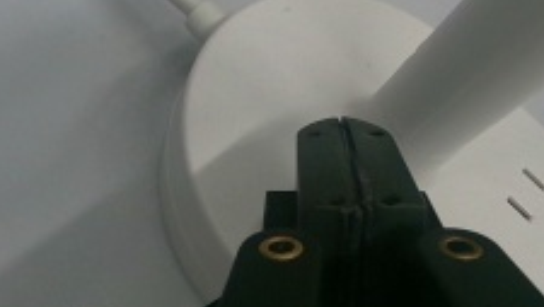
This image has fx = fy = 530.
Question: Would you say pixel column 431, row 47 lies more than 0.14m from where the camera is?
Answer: no

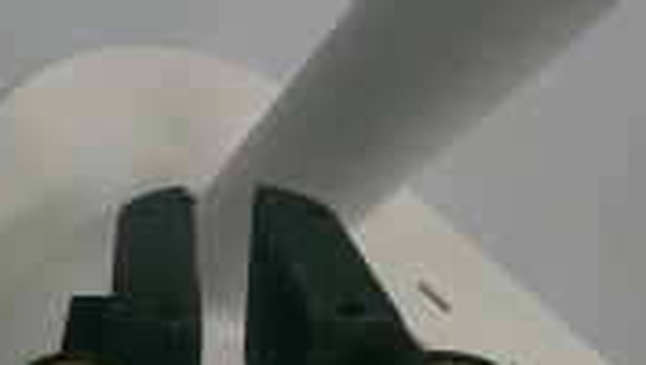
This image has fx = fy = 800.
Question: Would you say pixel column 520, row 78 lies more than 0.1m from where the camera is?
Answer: no

